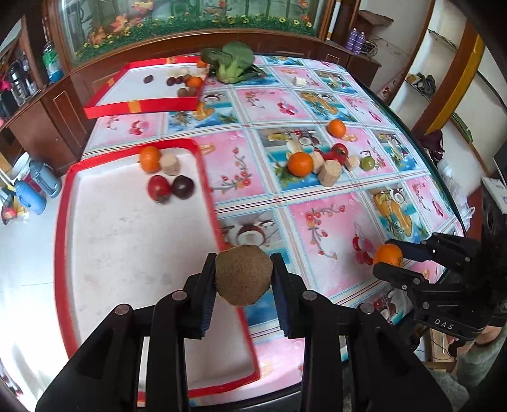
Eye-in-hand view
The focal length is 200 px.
Side to side, the width of the brown fuzzy kiwi at [243, 268] is about three centimetres.
The distance of the green leafy vegetable at [233, 62] from the tan chunk at [330, 172] is about thirty-three centimetres.
The estimated depth of the tan chunk at [330, 172] from the camera is twenty-four centimetres.
Looking at the green leafy vegetable at [233, 62] and the brown fuzzy kiwi at [243, 268], the one further back is the green leafy vegetable.
